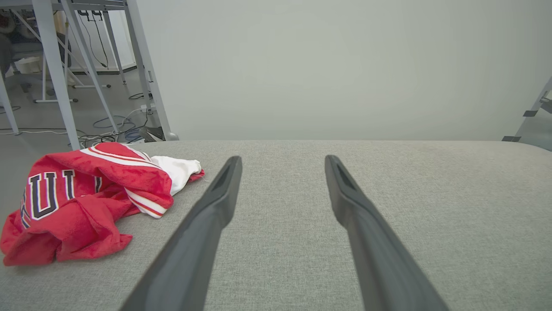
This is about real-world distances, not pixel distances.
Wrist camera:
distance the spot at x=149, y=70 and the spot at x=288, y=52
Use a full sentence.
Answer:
The real-world distance between the spot at x=149, y=70 and the spot at x=288, y=52 is approximately 423 mm.
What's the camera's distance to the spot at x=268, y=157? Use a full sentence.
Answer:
The spot at x=268, y=157 appears at a camera distance of 398 mm.
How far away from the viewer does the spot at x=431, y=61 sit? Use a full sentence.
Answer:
The spot at x=431, y=61 is at a depth of 568 mm.
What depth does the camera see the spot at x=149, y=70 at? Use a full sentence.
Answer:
In this image, the depth of the spot at x=149, y=70 is roughly 633 mm.
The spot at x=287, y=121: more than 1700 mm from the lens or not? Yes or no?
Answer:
no
